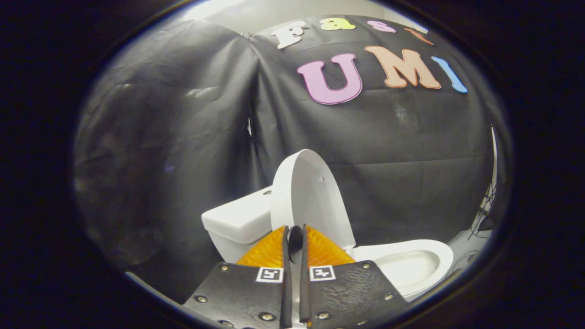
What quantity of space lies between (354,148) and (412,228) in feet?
1.810

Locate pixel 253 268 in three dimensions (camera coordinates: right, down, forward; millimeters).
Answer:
(-24, 64, 65)

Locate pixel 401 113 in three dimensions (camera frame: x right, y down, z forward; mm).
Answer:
(466, -289, 495)

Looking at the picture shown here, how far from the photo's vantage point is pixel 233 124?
0.557 metres

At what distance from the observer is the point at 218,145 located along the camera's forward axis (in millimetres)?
509

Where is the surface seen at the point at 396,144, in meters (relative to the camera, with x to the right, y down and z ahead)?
(0.428, -0.128, 0.535)

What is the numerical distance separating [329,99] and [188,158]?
2.223ft

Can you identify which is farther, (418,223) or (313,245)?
(418,223)

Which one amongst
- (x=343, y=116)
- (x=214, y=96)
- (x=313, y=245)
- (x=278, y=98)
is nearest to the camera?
(x=313, y=245)

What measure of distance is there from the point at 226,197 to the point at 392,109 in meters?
0.812

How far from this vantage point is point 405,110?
1.585 feet

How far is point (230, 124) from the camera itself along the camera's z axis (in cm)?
54.4

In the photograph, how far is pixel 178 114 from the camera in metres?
0.401

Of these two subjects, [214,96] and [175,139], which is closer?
[175,139]

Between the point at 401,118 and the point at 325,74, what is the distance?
444mm

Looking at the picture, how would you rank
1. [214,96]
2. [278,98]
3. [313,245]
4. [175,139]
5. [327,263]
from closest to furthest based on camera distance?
[327,263]
[313,245]
[175,139]
[214,96]
[278,98]

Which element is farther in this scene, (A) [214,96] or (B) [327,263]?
(A) [214,96]

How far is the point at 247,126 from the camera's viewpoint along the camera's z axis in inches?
25.28

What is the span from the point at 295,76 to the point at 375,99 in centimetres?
45.2

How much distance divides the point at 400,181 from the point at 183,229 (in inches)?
35.25

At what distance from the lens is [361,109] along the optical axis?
581 mm

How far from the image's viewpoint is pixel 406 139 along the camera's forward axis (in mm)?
508

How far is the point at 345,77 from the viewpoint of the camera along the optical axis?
0.562m
